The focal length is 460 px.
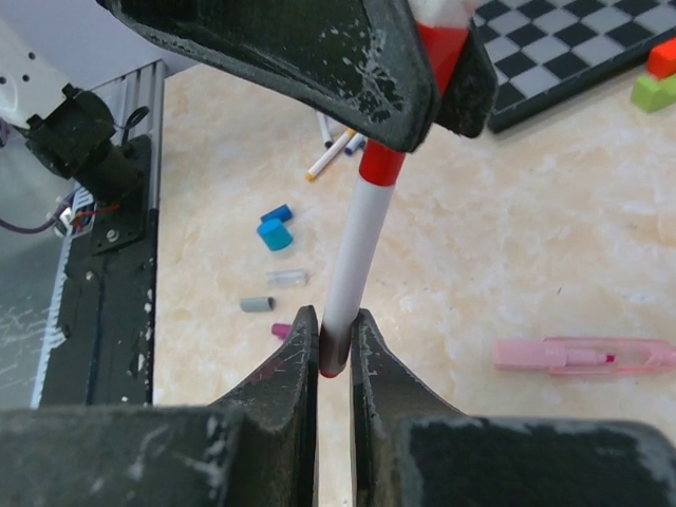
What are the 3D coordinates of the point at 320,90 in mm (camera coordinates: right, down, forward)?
(-3, -31, 88)

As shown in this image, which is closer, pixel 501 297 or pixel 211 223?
pixel 501 297

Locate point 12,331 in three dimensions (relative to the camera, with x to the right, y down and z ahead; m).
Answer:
(-0.362, 0.086, 0.512)

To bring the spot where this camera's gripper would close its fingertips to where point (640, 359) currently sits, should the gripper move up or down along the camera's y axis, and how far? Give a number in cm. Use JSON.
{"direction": "down", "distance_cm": 5.1}

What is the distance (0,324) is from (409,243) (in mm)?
470

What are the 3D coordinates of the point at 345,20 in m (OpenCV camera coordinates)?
(0.001, -0.040, 0.079)

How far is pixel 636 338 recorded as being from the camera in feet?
1.034

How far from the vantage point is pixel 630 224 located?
14.31 inches

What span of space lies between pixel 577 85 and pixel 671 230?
175 mm

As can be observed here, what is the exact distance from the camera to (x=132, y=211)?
557mm

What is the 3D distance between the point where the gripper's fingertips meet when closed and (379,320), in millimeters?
243

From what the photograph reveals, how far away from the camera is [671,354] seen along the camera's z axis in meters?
0.294

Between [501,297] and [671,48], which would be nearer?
[501,297]

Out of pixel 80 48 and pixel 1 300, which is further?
pixel 80 48

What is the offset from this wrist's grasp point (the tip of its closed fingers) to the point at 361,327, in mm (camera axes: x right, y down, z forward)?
(6, -1, -26)

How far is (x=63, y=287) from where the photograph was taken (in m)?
0.525

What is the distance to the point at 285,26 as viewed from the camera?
0.292 ft

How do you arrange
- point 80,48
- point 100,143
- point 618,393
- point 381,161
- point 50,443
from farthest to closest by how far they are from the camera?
point 80,48 → point 100,143 → point 618,393 → point 381,161 → point 50,443

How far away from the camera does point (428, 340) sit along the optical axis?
364 millimetres

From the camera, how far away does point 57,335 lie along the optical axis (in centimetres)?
48.7

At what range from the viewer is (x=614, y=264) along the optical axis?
0.350 m

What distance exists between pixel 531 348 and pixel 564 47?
0.332 meters

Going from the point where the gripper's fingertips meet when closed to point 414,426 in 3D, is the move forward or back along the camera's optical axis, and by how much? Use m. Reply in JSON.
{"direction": "back", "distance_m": 0.115}

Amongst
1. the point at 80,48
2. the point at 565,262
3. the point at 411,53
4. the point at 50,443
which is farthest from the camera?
the point at 80,48

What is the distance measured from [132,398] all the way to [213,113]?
39.4cm

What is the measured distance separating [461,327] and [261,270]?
8.03 inches

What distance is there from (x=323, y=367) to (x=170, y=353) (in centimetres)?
38.2
